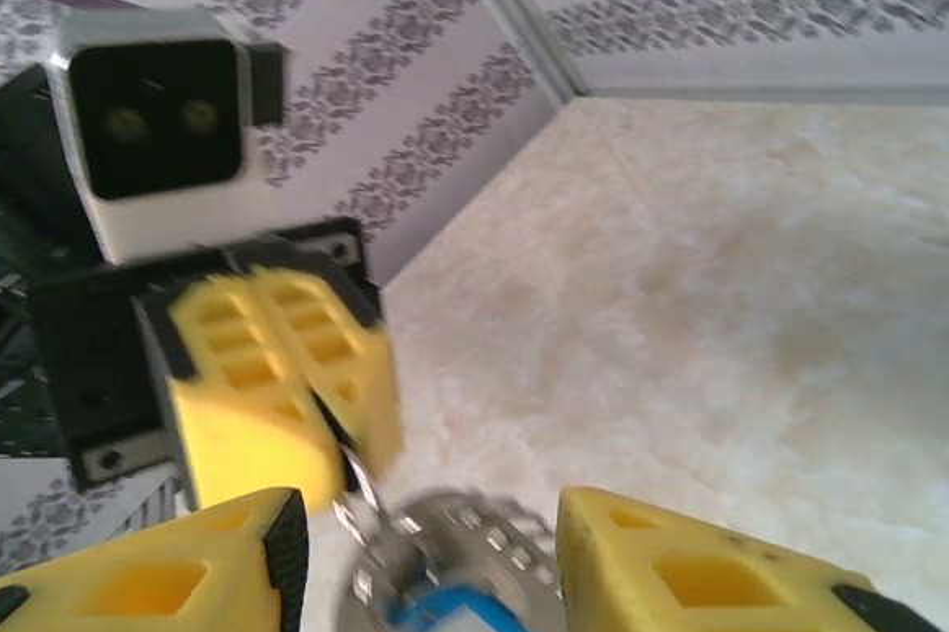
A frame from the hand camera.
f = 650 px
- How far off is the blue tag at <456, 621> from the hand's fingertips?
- 50 mm
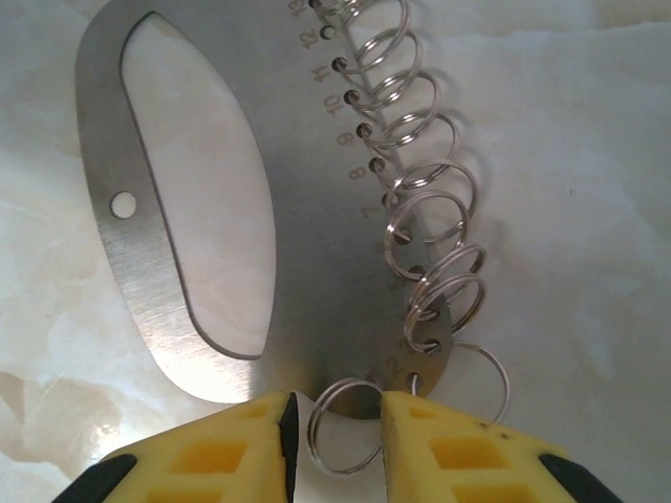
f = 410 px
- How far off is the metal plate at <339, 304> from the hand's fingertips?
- 27 mm
